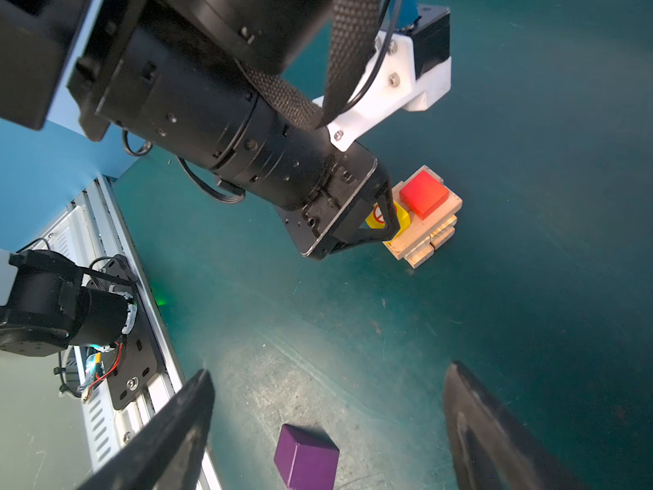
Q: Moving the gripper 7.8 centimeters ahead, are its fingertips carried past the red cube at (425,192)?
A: no
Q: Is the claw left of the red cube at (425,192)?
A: yes
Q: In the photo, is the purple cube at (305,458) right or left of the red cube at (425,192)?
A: left
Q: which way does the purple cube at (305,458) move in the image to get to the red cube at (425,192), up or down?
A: up
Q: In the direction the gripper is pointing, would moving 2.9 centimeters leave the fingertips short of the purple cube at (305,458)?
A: yes
